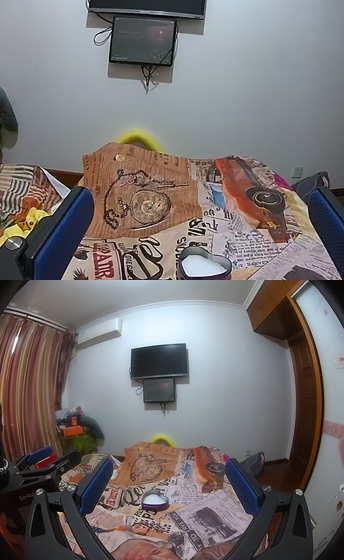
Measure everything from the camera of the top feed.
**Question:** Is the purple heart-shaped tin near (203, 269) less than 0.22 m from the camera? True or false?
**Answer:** False

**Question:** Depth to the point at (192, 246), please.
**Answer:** Around 0.48 m

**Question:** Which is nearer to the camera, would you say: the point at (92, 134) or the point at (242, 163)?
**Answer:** The point at (242, 163)

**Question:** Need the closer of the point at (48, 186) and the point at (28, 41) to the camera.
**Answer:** The point at (48, 186)

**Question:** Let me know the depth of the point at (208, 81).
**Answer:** Around 1.63 m

